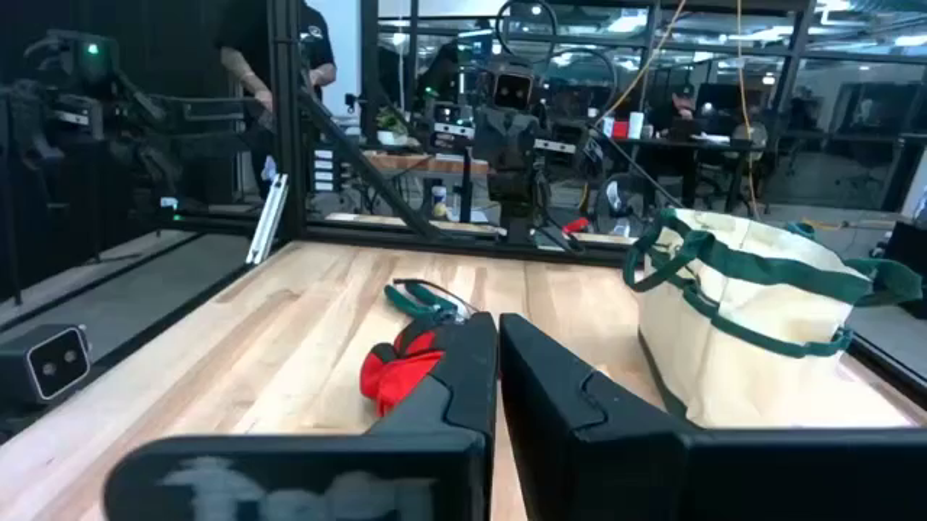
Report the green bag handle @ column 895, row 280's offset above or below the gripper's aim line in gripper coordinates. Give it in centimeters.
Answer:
down by 8.0 centimeters
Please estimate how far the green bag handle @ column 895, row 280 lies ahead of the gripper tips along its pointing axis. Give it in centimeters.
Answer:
21.9 centimeters
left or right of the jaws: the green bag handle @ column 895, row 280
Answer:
right
